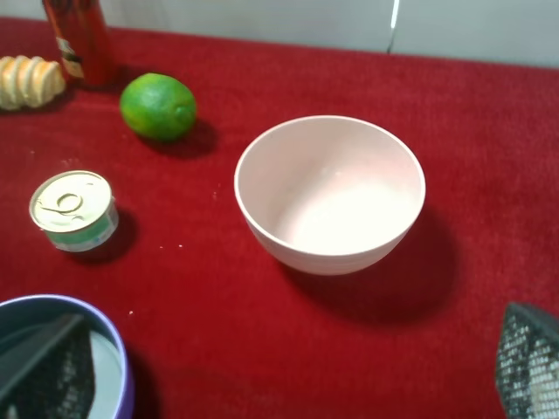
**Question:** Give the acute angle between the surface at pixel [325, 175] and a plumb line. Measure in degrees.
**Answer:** Approx. 41 degrees

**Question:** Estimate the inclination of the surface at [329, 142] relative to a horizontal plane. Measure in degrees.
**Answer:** Approx. 74 degrees

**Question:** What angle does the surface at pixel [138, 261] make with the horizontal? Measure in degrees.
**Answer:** Approx. 0 degrees

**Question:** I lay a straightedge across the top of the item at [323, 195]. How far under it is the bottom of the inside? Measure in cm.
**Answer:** Approx. 6.6 centimeters

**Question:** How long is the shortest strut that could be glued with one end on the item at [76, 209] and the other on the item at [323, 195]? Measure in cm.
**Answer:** Approx. 10.9 centimeters

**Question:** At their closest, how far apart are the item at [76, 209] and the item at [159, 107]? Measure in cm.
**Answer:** Approx. 7.0 centimeters

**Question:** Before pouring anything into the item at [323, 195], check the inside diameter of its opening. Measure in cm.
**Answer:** Approx. 14.1 centimeters

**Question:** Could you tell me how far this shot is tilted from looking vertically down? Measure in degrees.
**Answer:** Approx. 40 degrees

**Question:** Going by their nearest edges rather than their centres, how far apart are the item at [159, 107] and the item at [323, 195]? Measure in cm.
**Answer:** Approx. 10.1 centimeters

